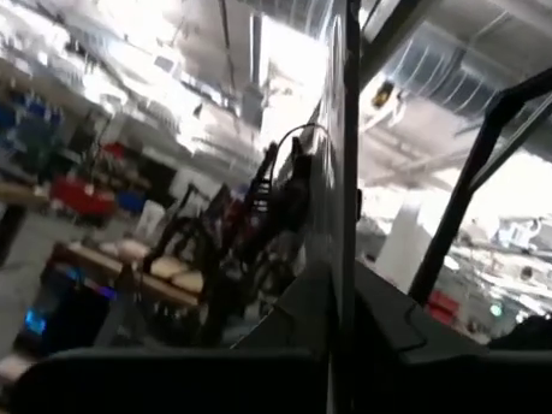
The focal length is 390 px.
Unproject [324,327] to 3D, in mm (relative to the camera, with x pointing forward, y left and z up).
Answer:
(65, -8, -20)

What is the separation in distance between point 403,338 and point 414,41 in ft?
9.01

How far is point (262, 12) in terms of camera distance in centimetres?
265.5

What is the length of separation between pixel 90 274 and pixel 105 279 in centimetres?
10.6

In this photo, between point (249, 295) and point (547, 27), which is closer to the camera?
point (249, 295)

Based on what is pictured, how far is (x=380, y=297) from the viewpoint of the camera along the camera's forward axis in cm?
7.6

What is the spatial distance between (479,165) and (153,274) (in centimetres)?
192.6

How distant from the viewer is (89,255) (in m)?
2.18

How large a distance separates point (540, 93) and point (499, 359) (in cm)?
92.0

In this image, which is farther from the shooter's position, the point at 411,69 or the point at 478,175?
the point at 411,69

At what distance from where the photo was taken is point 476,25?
236.1 cm

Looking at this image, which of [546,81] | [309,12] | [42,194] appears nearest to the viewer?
[546,81]

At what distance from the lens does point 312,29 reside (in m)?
2.63

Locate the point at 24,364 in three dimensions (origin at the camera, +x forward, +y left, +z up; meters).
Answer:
(0.954, 0.596, -0.373)

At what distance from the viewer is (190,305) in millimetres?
2146

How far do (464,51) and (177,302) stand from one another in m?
2.35

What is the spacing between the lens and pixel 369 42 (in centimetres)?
200.3

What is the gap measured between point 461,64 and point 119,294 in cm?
252.2

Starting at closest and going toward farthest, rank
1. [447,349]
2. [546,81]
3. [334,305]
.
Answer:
[447,349] < [334,305] < [546,81]

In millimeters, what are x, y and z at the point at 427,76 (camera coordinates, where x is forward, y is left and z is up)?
(2588, -1033, 888)

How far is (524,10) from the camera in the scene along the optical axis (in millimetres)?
1965

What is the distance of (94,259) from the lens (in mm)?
2183

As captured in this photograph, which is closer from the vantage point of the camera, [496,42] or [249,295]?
[249,295]
